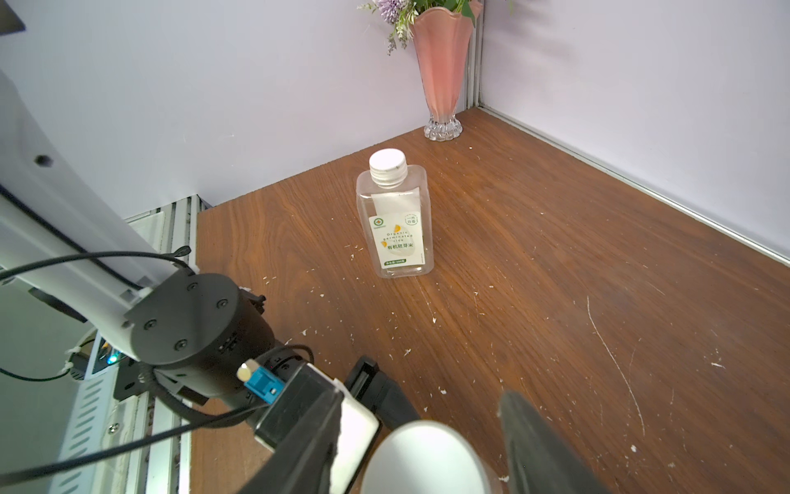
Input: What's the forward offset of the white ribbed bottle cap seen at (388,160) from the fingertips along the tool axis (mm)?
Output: 247 millimeters
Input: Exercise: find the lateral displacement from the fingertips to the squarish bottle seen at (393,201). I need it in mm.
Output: Left: 19 millimeters
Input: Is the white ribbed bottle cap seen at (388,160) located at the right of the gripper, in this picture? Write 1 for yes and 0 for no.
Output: 0
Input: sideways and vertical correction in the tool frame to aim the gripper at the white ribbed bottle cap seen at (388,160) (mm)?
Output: Left: 25 millimeters, up: 34 millimeters
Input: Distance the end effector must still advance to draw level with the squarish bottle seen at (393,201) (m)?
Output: 0.232 meters
